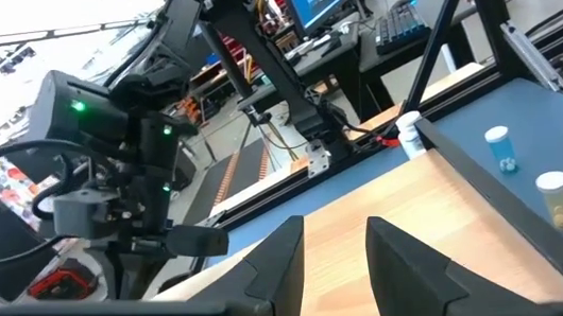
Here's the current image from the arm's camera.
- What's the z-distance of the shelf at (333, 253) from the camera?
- The depth is 27.7 cm.
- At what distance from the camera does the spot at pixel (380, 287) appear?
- Approximately 8.7 cm.
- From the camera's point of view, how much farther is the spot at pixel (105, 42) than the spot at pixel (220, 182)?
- It's 78.2 cm farther away.
